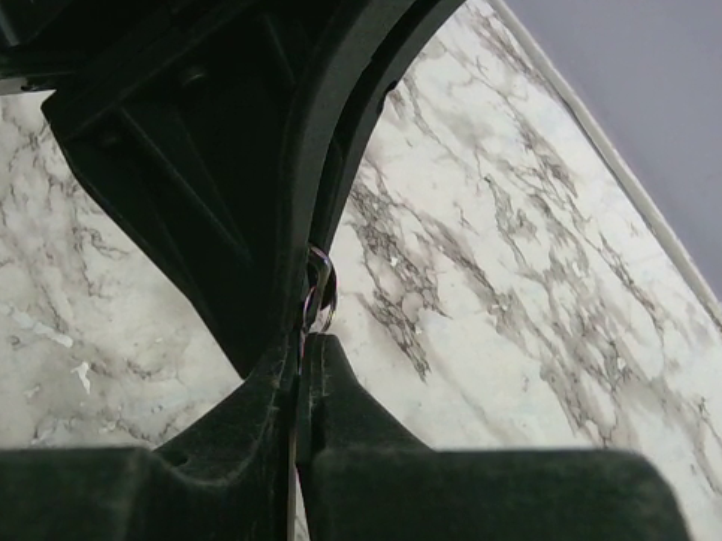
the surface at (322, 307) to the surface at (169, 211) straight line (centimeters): 5
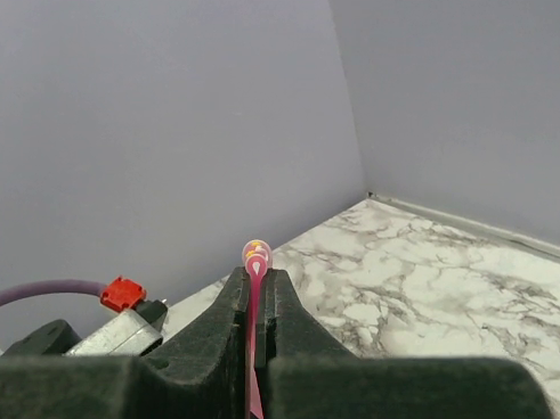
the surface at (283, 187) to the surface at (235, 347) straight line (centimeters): 80
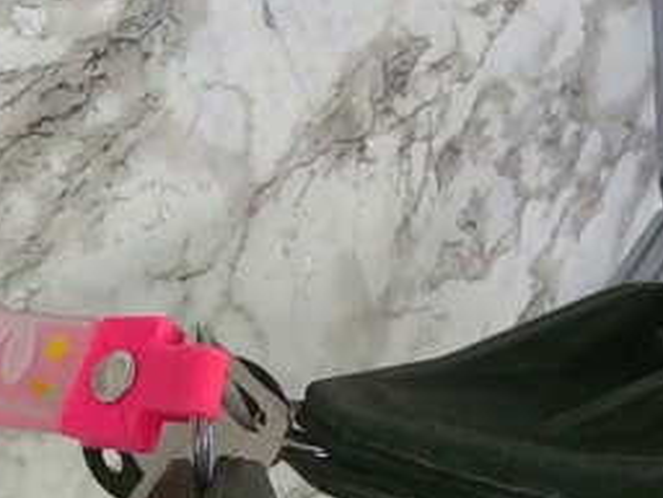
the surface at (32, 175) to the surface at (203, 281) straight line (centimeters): 7
